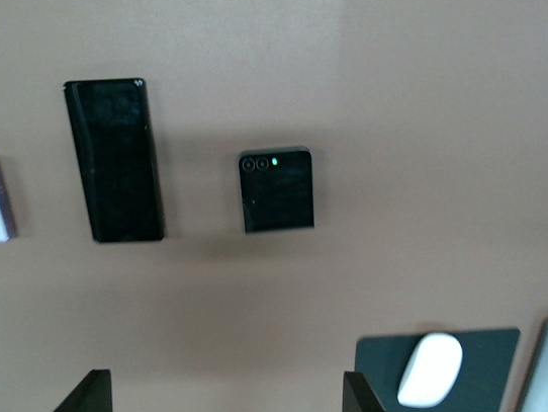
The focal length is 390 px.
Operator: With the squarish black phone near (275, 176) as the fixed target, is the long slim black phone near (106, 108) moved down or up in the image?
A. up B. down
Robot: B
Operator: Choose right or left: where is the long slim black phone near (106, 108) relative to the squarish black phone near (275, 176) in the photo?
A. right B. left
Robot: B
